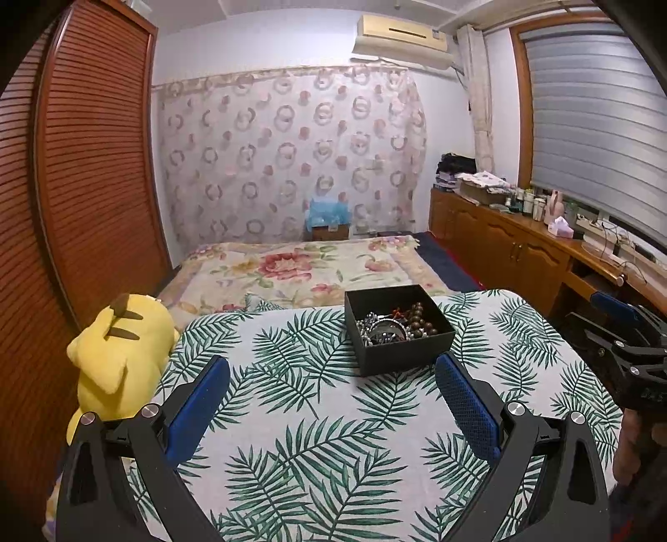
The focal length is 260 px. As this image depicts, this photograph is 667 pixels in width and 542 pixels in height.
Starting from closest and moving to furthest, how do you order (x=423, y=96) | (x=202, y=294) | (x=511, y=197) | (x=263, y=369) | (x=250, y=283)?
(x=263, y=369), (x=202, y=294), (x=250, y=283), (x=511, y=197), (x=423, y=96)

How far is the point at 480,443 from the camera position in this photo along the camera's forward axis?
0.208 feet

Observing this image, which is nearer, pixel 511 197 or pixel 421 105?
pixel 511 197

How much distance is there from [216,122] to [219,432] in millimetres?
2178

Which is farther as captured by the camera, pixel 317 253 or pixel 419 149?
pixel 419 149

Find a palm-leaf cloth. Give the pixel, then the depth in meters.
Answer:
(317,438), 0.241 meters

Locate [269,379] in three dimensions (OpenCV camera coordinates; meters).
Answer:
(-0.084, 0.126, 0.315)

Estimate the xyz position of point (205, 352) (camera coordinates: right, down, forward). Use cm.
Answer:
(-19.9, 10.6, 35.5)

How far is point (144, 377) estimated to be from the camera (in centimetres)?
45.0

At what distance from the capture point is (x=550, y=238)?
99.8 centimetres

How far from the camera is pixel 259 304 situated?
77.2 cm

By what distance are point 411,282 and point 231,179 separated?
165.6 centimetres

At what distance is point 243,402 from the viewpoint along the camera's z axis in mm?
281

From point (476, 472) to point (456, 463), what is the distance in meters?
0.027

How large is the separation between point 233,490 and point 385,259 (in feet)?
4.066

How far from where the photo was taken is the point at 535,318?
0.393 meters

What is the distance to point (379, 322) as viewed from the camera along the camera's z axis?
1.182 feet

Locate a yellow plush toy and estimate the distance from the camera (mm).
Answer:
(119, 355), 410 mm

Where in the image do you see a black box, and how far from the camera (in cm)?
(399, 329), 36.3 cm

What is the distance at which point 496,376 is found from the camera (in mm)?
293
